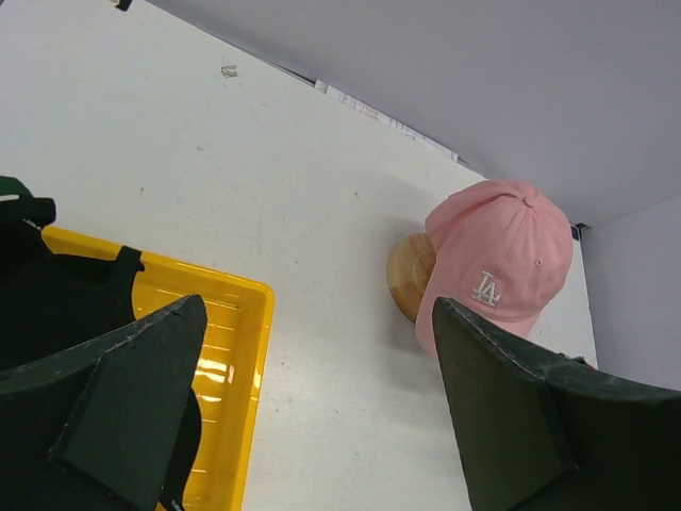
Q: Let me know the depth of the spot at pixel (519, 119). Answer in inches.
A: 29.3 inches
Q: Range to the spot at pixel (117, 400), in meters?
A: 0.091 meters
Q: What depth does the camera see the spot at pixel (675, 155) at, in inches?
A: 30.0 inches
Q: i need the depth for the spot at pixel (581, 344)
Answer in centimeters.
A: 82.6 centimeters
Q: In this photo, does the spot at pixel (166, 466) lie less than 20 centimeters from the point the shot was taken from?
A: Yes
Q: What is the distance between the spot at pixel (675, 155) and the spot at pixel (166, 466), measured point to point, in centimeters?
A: 96.7 centimeters
